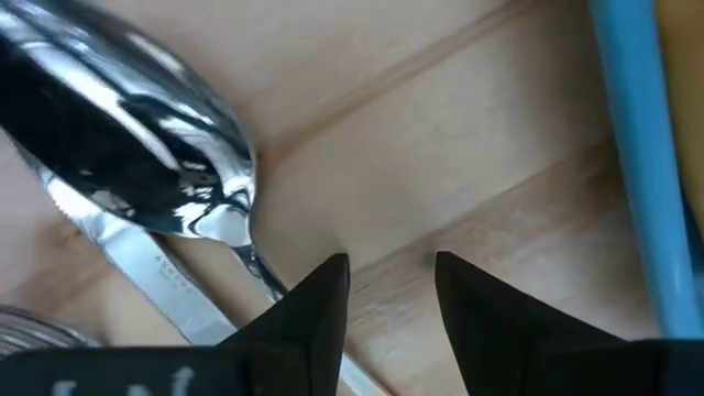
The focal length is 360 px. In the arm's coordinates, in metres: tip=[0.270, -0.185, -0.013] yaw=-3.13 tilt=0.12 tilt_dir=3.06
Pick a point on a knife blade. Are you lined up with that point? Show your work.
Knife blade: pixel (155, 276)
Spot straight below the gripper: (387, 264)
Gap right in the picture ≈ -0.069 m
Gap up in the picture ≈ 0.000 m
Picture right, in the arm's axes = (cos(yaw), sin(yaw)) = (cos(-3.13), sin(-3.13)) = (-1.000, -0.012)
Picture up, in the arm's axes = (-sin(yaw), cos(yaw)) = (0.012, -1.000)
Move = gap right × picture right + gap up × picture up = -0.069 × (-1.000, -0.012) + 0.000 × (0.012, -1.000) = (0.069, 0.001) m
Goal = tip + move = (0.270, -0.185) + (0.069, 0.001) = (0.339, -0.184) m
Distance to move = √(0.069² + 0.001²) = 0.069 m
Lined up (within 0.02 m)? 0.069 ≥ 0.02, so no
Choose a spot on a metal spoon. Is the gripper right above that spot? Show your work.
Metal spoon: pixel (144, 144)
Spot straight below the gripper: (387, 264)
Gap right in the picture ≈ -0.064 m
Gap up in the picture ≈ 0.039 m
Picture right, in the arm's axes = (cos(yaw), sin(yaw)) = (cos(-3.13), sin(-3.13)) = (-1.000, -0.012)
Picture up, in the arm's axes = (-sin(yaw), cos(yaw)) = (0.012, -1.000)
Move = gap right × picture right + gap up × picture up = -0.064 × (-1.000, -0.012) + 0.039 × (0.012, -1.000) = (0.064, -0.038) m
Goal = tip + move = (0.270, -0.185) + (0.064, -0.038) = (0.334, -0.223) m
Distance to move = √(0.064² + (-0.038)²) = 0.074 m
Lined up (within 0.02 m)? 0.074 ≥ 0.02, so no
